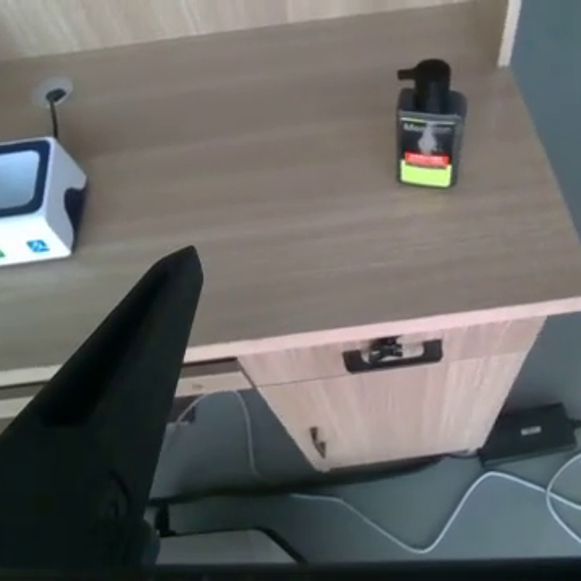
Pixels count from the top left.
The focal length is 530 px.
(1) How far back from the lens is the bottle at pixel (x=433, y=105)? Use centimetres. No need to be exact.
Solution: Roughly 47 centimetres.
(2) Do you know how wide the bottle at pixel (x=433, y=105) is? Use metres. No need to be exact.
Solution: It's about 0.06 metres across.
